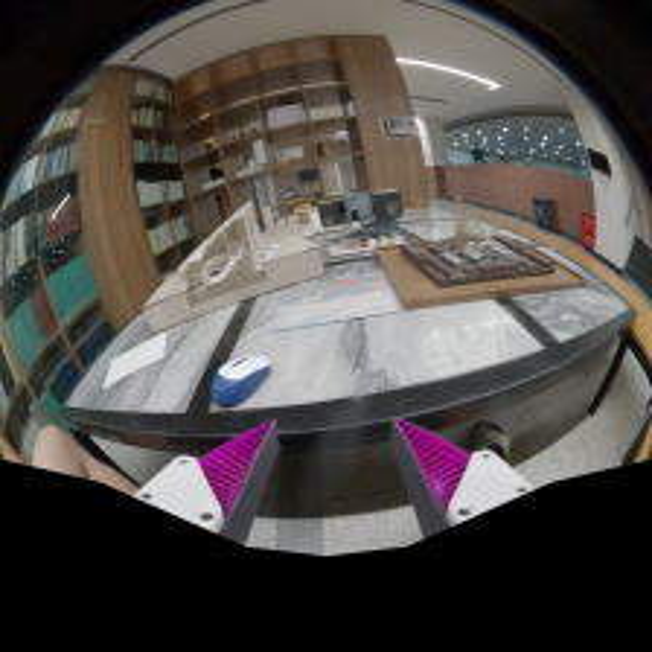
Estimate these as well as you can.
lens-to-white model distance: 25 in
distance camera to the small white-and-blue mouse: 14 in
white sheet pixel: (138, 362)
